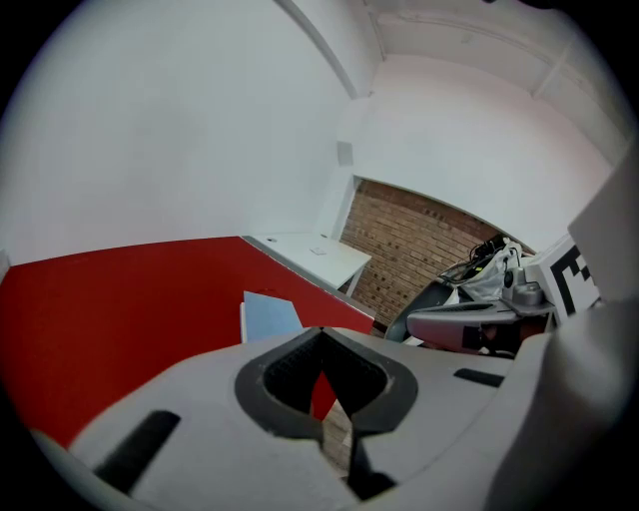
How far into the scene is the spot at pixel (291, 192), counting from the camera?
roughly 979 mm
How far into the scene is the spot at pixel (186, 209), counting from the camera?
roughly 497 mm
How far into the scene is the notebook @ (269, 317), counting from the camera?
roughly 325 mm
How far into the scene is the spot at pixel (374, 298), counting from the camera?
roughly 1532 mm
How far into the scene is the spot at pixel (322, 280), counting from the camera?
roughly 650 mm
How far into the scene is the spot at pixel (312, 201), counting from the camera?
roughly 1220 mm
